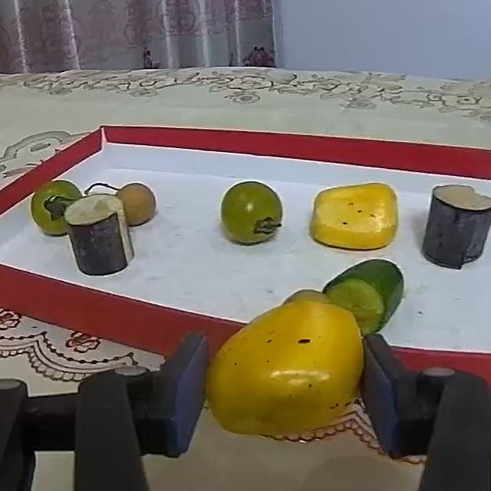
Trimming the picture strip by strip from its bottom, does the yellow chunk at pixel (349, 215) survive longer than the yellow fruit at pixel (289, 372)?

yes

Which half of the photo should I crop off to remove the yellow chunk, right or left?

right

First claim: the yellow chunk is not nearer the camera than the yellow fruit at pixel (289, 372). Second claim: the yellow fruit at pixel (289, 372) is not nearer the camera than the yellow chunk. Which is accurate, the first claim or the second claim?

the first claim

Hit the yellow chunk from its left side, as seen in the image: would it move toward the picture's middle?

no

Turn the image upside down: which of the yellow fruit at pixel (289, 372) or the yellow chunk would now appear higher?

the yellow fruit

